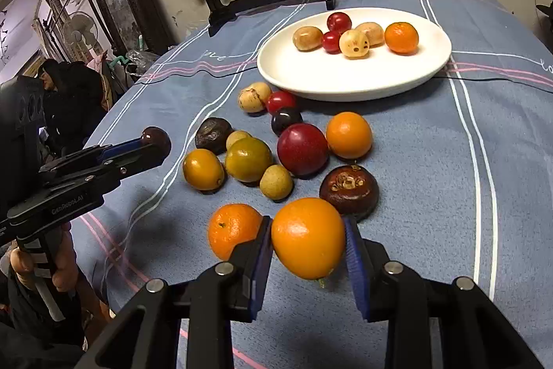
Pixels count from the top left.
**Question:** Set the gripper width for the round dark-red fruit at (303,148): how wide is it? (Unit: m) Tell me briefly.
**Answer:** Somewhere near 0.042 m.

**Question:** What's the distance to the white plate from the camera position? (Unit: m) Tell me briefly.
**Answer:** Somewhere near 0.289 m.

